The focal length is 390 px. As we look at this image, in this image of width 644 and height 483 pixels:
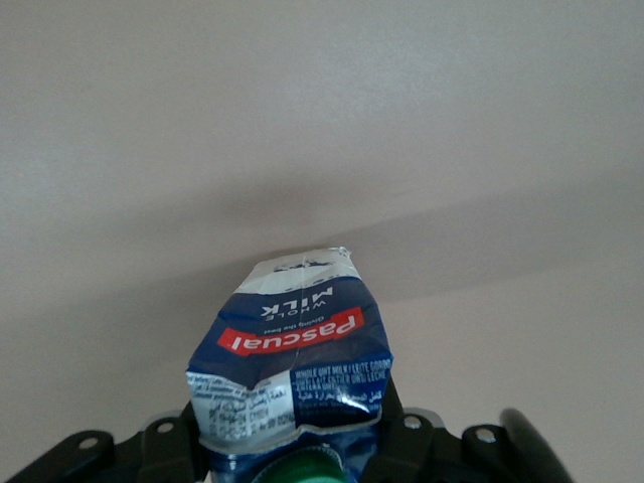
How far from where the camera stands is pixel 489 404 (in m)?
0.408

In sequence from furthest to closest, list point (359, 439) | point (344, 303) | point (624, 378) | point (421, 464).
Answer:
point (624, 378) → point (344, 303) → point (359, 439) → point (421, 464)

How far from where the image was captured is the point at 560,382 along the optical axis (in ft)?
1.321

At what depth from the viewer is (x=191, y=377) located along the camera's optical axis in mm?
121

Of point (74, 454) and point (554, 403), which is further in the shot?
point (554, 403)

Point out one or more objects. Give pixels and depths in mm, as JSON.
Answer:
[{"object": "dented blue milk carton", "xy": [297, 341], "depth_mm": 143}]

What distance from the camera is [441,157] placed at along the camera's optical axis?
34.0 cm

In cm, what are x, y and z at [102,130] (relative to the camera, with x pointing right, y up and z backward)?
(-19.0, 9.7, -33.0)

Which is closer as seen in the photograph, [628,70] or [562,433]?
[628,70]

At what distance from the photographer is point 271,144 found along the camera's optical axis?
1.101ft

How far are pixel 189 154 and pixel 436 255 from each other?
240 millimetres

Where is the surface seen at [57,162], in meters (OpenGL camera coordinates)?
(-0.233, 0.070, -0.337)

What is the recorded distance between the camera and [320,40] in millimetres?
314

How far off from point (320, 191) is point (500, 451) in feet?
0.892

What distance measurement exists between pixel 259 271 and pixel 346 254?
7.3 centimetres

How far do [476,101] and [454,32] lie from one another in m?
0.058

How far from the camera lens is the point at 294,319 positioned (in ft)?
0.548

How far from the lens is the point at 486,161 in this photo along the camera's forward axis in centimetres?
34.2
